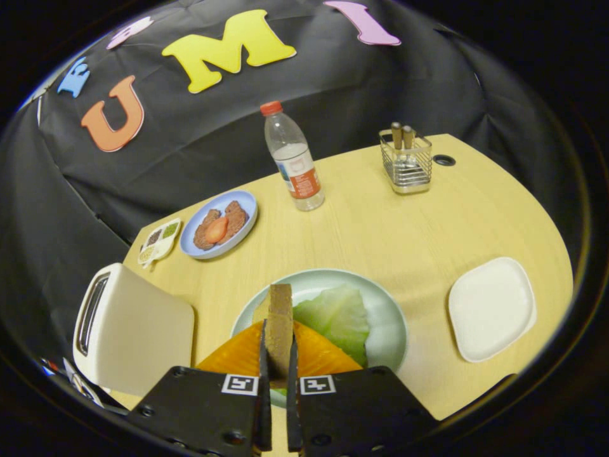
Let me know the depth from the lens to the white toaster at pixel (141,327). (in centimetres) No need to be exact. Looks like 15 cm.
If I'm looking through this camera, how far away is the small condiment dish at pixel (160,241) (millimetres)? Approximately 460 mm.
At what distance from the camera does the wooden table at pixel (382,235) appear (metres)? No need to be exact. That's 0.30 m.
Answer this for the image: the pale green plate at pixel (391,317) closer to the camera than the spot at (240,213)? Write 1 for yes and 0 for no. 1
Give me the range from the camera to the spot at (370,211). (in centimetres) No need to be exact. Around 36 cm.
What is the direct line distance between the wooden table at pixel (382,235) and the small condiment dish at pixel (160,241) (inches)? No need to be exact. About 21 in, straight-line.
